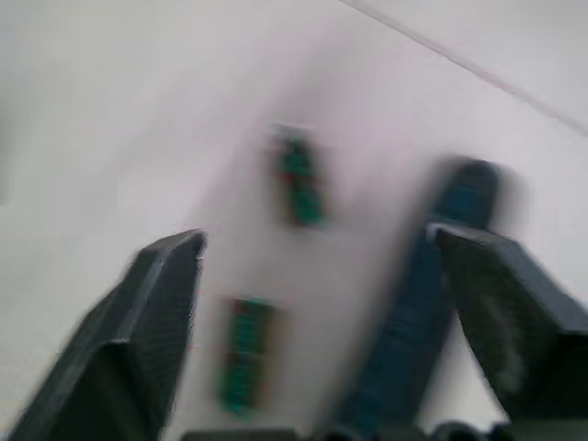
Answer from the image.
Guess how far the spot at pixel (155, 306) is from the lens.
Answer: 2.7 inches
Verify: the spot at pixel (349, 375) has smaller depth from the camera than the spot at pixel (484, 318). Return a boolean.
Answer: False
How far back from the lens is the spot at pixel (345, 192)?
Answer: 6.9 inches
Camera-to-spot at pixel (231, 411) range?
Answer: 5.9 inches
